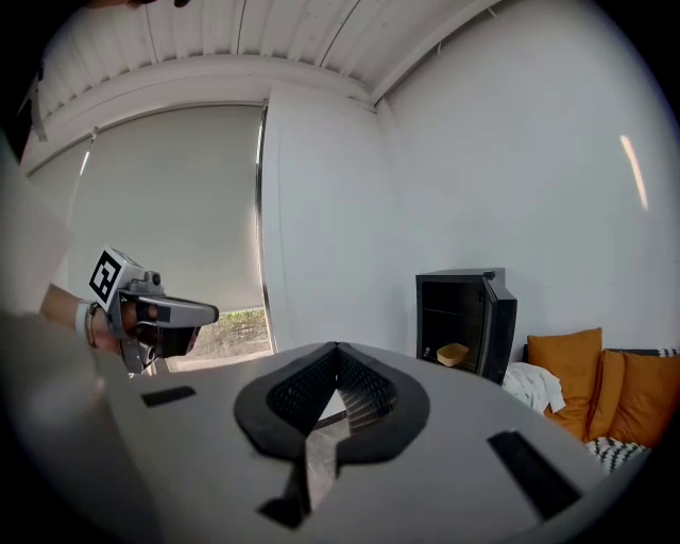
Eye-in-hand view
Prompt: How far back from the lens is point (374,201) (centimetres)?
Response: 111.3 cm

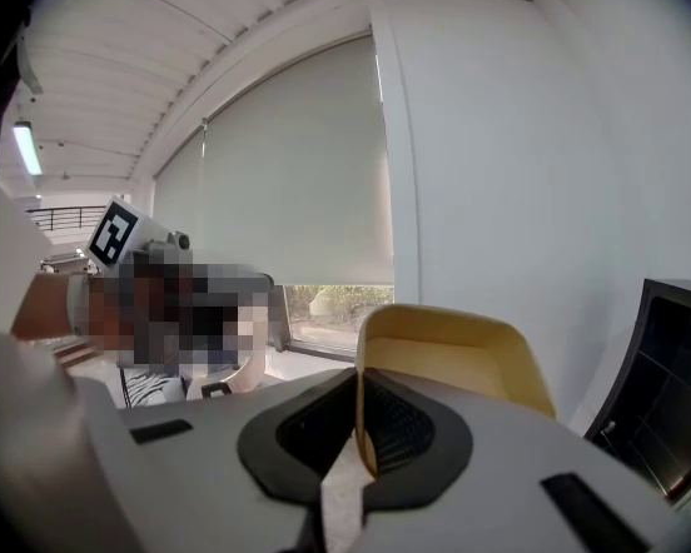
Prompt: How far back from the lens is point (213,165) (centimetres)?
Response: 136.3 cm

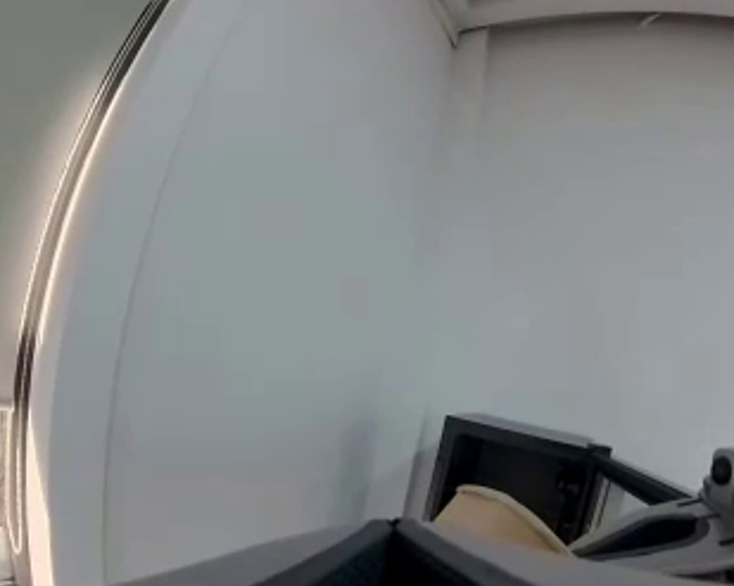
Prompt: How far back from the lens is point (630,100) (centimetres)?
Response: 110.8 cm

